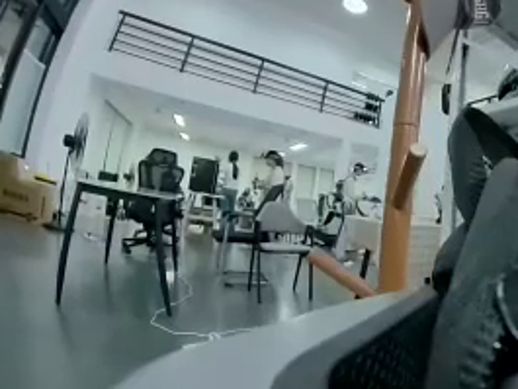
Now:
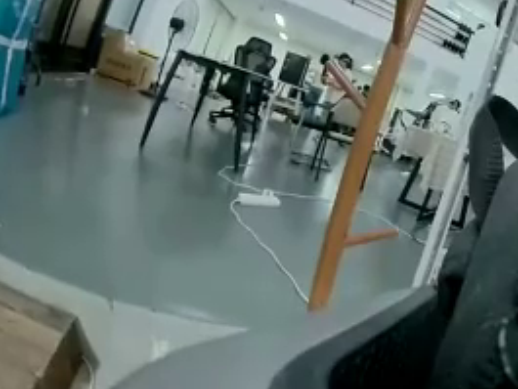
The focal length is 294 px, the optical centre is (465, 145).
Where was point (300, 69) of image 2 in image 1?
[210, 174]
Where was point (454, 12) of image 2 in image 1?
[359, 83]
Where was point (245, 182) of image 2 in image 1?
[183, 327]
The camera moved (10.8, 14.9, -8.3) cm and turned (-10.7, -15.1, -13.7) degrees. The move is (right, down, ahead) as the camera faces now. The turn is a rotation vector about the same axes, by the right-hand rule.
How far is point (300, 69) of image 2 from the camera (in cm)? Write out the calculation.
In image 1: (210, 174)
Lens distortion: too large to triangulate
Depth ≈ 393.5 cm
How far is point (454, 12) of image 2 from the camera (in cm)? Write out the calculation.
In image 1: (359, 83)
Lens distortion: too large to triangulate
Depth ≈ 640.6 cm
